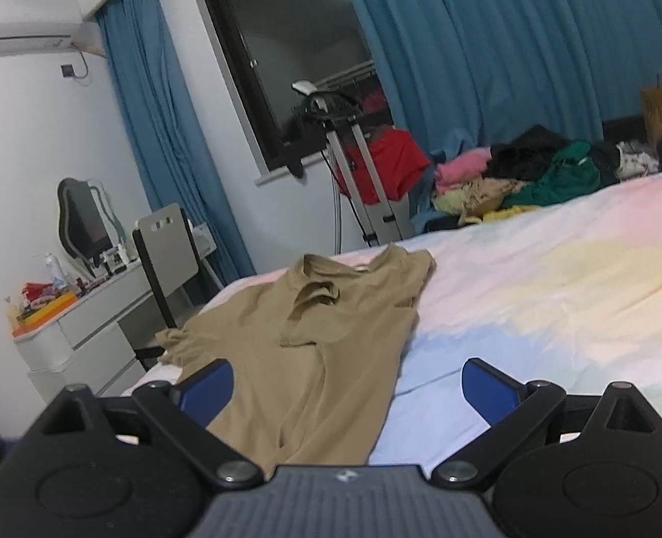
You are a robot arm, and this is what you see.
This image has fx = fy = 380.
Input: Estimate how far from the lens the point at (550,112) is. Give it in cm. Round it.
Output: About 137 centimetres.
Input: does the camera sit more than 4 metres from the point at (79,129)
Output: No
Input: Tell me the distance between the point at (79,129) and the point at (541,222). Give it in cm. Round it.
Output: Roughly 217 centimetres.
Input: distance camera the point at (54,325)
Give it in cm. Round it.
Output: Somewhere near 105 centimetres.
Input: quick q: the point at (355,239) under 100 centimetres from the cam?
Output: No
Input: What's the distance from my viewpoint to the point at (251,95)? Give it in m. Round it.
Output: The camera is 1.92 metres from the point at (251,95).
